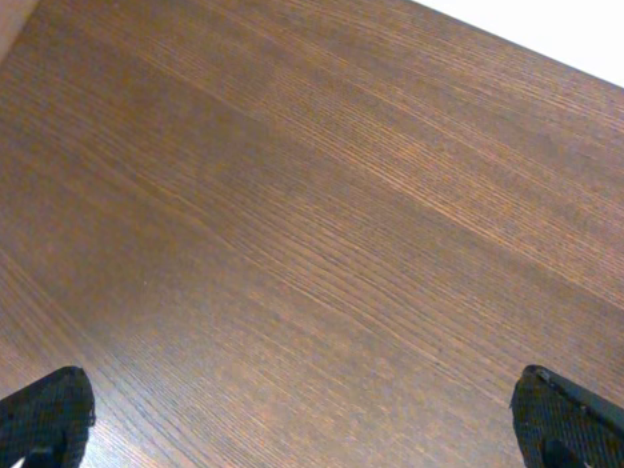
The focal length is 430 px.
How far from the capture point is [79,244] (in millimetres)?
378

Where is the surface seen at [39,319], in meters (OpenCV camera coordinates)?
(-0.239, 0.075, 0.375)

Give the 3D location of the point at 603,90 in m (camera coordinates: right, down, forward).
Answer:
(0.222, -0.110, 0.328)

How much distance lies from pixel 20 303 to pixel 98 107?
189mm

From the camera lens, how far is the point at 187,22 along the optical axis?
392 millimetres

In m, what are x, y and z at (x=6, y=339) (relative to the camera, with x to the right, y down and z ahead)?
(-0.271, 0.093, 0.377)

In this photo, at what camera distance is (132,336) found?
0.360 meters

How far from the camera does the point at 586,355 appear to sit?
1.004 ft

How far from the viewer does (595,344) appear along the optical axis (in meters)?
0.306

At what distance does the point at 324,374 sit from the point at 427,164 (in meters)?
0.181

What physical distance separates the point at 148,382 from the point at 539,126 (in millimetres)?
371

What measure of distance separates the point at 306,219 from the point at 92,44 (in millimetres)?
268

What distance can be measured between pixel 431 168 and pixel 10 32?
0.417 m

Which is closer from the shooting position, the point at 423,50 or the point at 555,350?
the point at 555,350

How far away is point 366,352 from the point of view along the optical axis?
1.081 ft

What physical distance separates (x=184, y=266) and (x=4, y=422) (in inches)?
11.72

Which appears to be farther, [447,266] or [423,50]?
[423,50]

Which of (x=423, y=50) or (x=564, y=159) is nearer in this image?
(x=564, y=159)

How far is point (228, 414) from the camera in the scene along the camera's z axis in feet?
1.113

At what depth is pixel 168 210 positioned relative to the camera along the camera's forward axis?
370 millimetres

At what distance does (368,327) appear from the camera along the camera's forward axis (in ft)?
1.088
